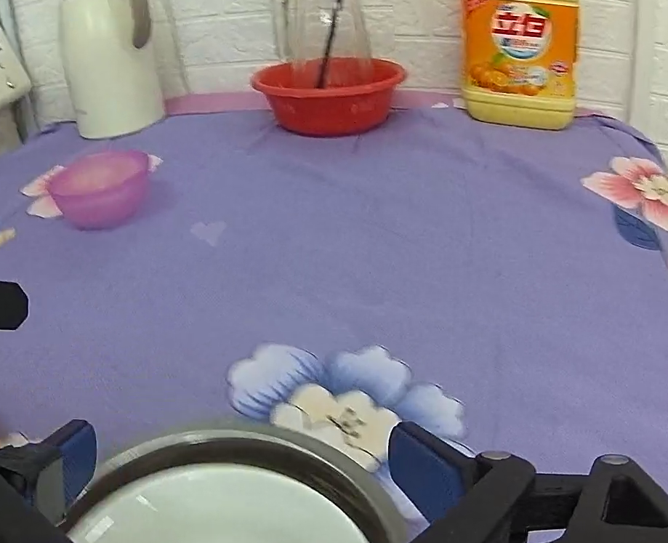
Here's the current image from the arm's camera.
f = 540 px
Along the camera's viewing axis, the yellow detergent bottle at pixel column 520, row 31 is 560 mm out.
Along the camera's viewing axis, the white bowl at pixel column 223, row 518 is 182 mm out.
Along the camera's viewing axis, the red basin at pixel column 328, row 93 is 553 mm out.
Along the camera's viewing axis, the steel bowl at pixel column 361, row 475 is 194 mm out.
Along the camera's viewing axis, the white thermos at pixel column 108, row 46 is 620 mm out.
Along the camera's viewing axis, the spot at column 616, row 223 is 412 mm out.
